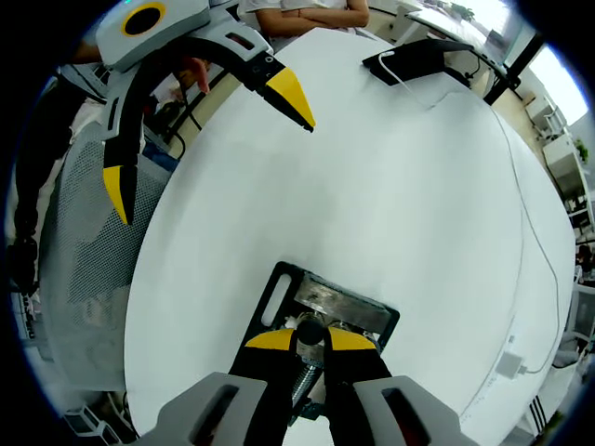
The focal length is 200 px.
Which lies at a shorter distance from the camera: the small dark round rubber stopper seen at (309, 331) or the vise seen at (280, 297)?
A. the small dark round rubber stopper
B. the vise
A
Tell me the distance from the camera to pixel (438, 157).
A. 20.6cm
B. 10.3cm
A
Depth of pixel (300, 135) from the viewer?
A. 10.2cm
B. 4.9cm
C. 21.2cm
C
what depth is pixel (185, 250) at
A. 19.5cm
B. 40.8cm
C. 9.3cm
A
How far is it from pixel (219, 218) over to the small dark round rubber stopper seen at (309, 331)?
A. 4.2cm
B. 15.0cm
C. 2.2cm
D. 8.0cm
B
Estimate depth: pixel (219, 218).
A. 42.2cm
B. 19.9cm
B
